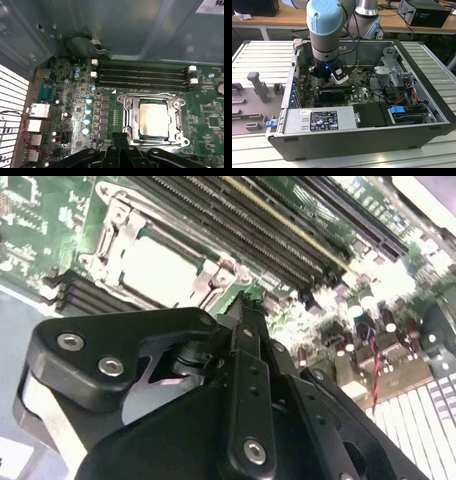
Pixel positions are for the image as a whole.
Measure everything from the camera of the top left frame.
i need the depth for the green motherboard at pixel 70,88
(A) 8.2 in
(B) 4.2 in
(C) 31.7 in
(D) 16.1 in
A
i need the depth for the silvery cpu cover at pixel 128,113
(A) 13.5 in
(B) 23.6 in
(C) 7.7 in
C
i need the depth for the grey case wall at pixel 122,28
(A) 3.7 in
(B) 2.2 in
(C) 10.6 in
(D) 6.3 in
D
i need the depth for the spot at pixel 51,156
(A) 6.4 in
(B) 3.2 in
A
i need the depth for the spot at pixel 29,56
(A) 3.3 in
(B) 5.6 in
B
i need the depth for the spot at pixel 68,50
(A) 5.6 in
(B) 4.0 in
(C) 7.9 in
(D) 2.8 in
C
